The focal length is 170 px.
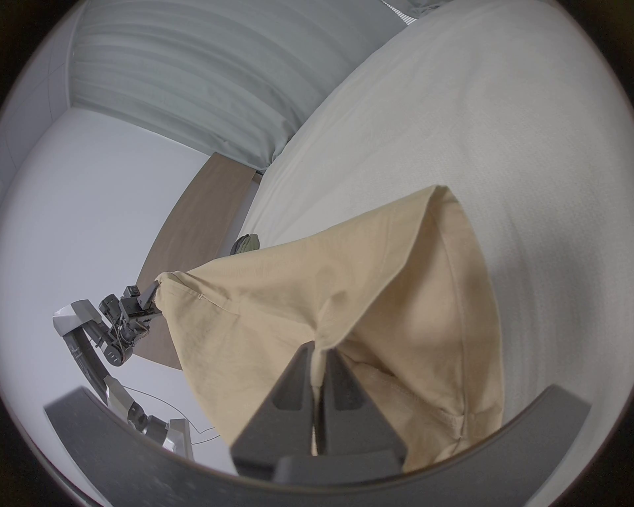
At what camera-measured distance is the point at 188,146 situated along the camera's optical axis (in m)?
1.067

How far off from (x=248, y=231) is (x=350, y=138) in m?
0.612

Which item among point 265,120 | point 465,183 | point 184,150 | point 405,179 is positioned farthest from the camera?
point 184,150

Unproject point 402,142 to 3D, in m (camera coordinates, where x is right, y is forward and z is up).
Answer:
(0.093, 0.153, 0.120)

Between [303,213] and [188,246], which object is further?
[188,246]

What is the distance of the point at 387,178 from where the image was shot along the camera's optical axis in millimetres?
156

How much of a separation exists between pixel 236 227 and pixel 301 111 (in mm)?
878

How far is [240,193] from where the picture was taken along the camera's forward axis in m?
1.182

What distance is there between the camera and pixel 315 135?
1.634 ft

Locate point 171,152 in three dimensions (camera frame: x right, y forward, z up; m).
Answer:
(-1.170, 0.992, 0.814)

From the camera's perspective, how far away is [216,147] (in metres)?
1.110

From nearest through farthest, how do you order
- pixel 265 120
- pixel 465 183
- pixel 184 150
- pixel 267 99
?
pixel 465 183
pixel 267 99
pixel 265 120
pixel 184 150

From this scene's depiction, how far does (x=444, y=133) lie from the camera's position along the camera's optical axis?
0.359 feet

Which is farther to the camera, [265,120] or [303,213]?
[265,120]

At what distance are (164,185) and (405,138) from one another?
4.817 ft

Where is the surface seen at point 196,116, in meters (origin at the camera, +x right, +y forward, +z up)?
(-0.866, 0.865, 0.996)

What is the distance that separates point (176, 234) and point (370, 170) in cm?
113.5

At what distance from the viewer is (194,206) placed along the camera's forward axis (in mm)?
965

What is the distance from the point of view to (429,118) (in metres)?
0.128

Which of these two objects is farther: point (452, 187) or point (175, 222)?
point (175, 222)

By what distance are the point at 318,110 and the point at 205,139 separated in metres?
0.946

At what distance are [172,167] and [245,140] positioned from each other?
2.008 feet

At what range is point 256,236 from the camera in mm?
568
